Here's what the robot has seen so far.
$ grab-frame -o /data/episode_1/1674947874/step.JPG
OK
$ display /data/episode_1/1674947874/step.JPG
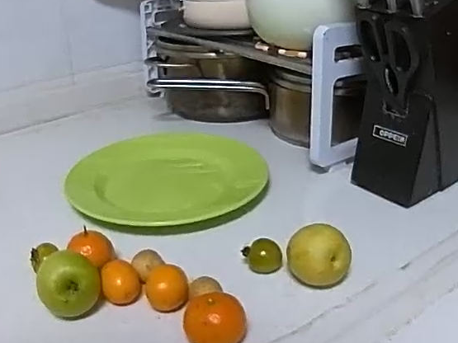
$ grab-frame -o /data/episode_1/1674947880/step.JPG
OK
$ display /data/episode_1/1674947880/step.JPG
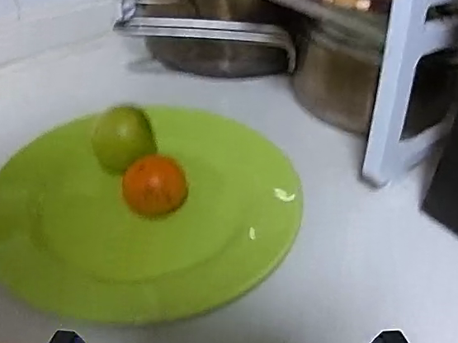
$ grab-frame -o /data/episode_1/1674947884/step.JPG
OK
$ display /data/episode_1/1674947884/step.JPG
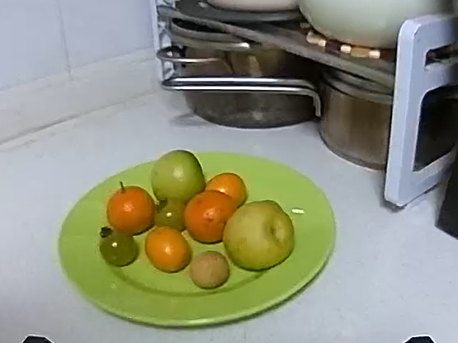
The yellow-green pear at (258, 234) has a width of 0.05 m.
